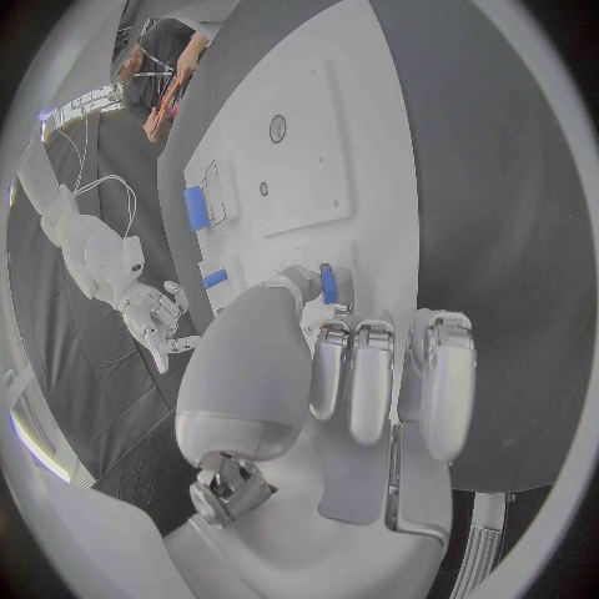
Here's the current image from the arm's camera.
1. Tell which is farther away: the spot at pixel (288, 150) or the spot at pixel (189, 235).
the spot at pixel (189, 235)
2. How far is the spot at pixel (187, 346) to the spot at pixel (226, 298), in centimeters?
I'd say 10.4 centimetres.
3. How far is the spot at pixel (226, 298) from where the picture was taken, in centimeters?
Close to 28.9 centimetres.
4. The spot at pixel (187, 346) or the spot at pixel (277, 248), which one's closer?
The spot at pixel (277, 248) is the nearer one.
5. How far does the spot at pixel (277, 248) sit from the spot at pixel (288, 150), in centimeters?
The distance is about 8.6 centimetres.
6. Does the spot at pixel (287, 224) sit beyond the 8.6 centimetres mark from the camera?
yep
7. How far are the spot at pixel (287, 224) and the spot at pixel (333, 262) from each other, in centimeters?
The distance is about 5.5 centimetres.
